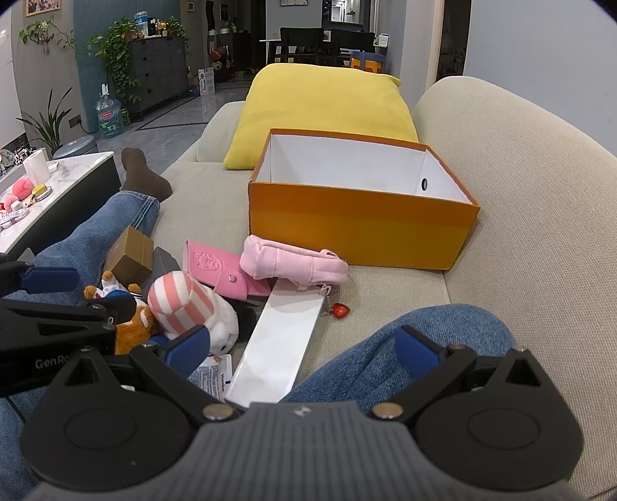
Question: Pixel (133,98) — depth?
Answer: 223 centimeters

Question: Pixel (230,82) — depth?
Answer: 366 centimeters

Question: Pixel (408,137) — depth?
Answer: 55 centimeters

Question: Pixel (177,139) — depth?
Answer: 190 centimeters

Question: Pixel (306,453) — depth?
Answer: 4 centimeters

